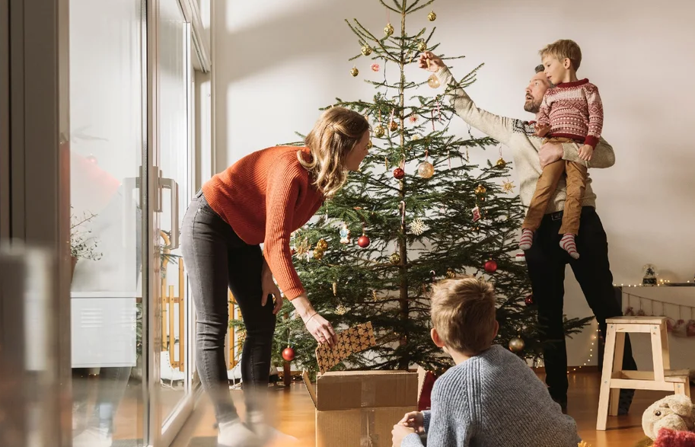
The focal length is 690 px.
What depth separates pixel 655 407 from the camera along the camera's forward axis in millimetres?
2043

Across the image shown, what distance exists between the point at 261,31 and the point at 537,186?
188 cm

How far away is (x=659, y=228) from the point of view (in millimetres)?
4271

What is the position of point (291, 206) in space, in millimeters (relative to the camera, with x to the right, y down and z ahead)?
(-144, -43, 1756)

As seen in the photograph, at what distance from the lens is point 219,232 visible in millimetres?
1870

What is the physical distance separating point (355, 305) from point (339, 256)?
208 millimetres

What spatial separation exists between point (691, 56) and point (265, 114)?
273 centimetres

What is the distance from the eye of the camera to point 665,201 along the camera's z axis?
429 centimetres

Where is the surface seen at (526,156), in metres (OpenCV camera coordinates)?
(0.92, -0.34, 3.51)

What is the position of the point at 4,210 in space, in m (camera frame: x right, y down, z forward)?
(-0.48, -0.02, 0.98)

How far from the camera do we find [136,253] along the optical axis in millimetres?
1895

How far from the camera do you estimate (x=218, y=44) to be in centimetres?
400

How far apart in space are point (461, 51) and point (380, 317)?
2.17 meters

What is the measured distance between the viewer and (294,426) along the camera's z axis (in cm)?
260

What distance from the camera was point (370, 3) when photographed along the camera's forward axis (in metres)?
4.13

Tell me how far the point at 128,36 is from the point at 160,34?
591 mm

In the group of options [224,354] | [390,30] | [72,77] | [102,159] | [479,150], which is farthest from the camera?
[479,150]

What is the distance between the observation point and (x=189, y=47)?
11.0 ft

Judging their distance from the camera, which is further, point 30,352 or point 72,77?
point 72,77

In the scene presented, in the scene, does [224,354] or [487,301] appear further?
[224,354]

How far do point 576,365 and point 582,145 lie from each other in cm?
157

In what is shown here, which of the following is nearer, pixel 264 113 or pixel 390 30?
pixel 390 30

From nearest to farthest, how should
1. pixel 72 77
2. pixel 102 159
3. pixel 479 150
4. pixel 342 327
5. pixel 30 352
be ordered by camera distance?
1. pixel 30 352
2. pixel 72 77
3. pixel 102 159
4. pixel 342 327
5. pixel 479 150
